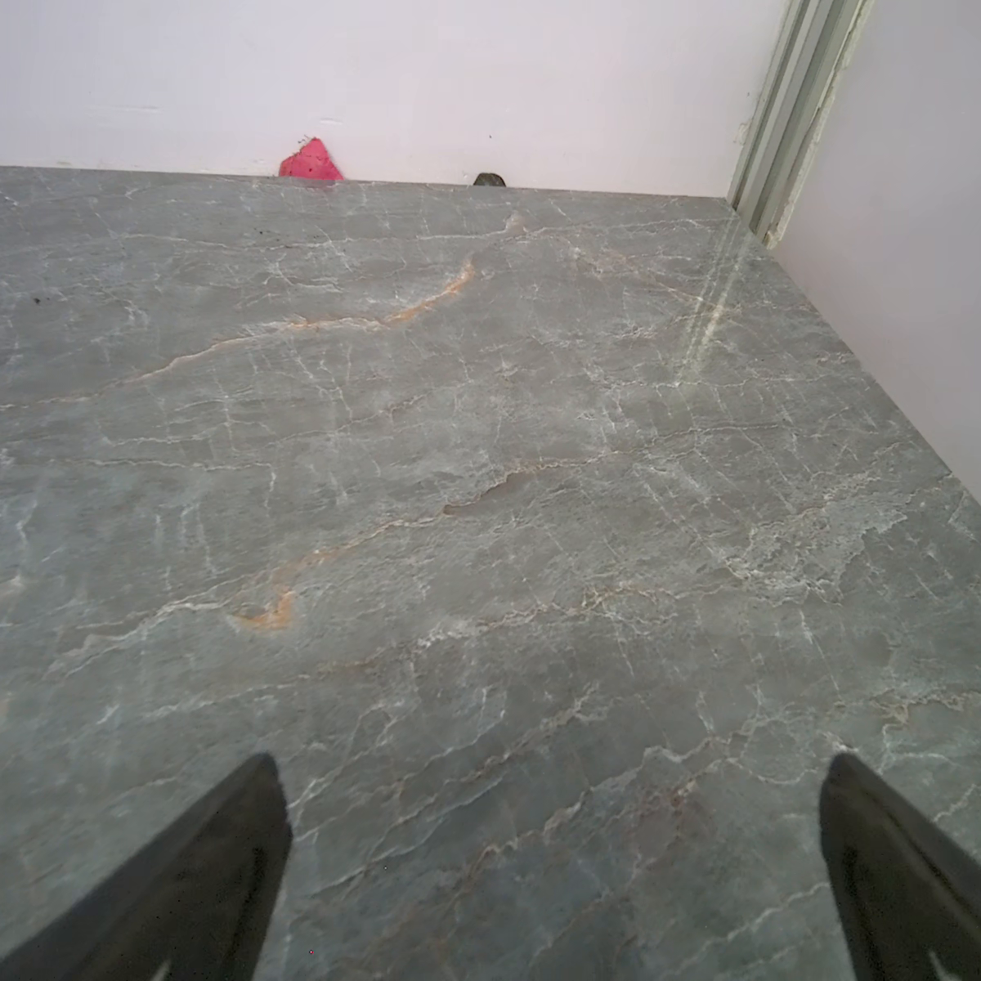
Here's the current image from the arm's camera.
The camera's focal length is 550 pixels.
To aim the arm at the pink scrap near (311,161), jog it 16.5 cm left and 10.0 cm up.
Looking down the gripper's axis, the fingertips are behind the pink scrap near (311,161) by 36.4 cm.
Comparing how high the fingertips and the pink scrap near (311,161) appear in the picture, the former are lower.
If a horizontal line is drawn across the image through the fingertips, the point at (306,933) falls below it.
